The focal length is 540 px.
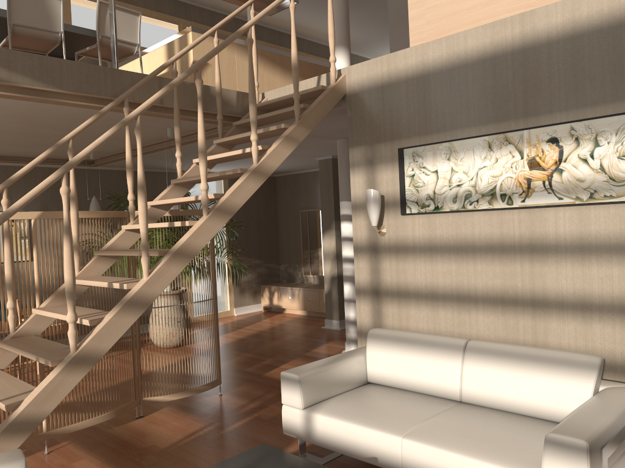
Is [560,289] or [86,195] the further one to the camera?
[86,195]

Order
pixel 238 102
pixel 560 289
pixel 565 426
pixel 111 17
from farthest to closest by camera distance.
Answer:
pixel 238 102 > pixel 111 17 > pixel 560 289 > pixel 565 426

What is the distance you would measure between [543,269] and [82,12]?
6.87 meters

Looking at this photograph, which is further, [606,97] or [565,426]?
[606,97]

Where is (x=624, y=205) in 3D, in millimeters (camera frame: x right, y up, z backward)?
(1704, 155, -2961)

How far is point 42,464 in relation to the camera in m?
3.49

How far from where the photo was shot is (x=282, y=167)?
8664 mm

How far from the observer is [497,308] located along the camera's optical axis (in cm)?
349

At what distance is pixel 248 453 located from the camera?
2793mm

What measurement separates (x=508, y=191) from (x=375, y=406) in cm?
156

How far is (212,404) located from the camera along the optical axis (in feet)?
14.9

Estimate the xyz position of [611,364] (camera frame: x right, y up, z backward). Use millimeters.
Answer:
(1681, -732, -3039)

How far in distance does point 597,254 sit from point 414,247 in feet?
4.00

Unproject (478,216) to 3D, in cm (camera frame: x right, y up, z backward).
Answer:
(109, 12, -356)

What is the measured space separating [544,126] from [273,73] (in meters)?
4.03

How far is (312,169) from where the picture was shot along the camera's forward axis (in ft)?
30.0

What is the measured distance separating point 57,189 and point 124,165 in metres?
0.92

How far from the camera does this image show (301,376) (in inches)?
127

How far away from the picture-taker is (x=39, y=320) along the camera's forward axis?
3.48 m

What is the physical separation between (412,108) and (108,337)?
2515 millimetres

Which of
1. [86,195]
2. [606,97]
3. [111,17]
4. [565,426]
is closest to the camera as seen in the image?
[565,426]

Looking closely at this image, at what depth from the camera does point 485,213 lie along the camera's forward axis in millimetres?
3521

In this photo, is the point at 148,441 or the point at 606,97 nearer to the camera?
the point at 606,97
